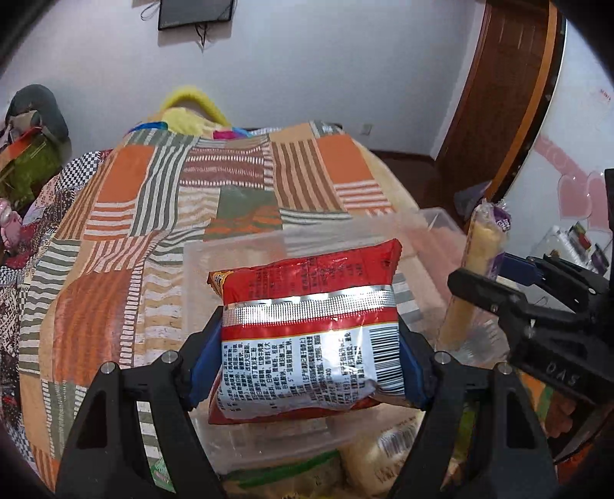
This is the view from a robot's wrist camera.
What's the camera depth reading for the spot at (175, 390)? Its depth is about 5.4 centimetres.
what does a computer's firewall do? filters network traffic
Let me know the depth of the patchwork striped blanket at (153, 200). Estimated at 38.8 centimetres.
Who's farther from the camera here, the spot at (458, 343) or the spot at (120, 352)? The spot at (120, 352) is the farther one.
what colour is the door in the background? it's dark brown.
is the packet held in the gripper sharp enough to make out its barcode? yes, the barcode's stripes show up clearly.
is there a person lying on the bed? no, nobody is lying on the bed.
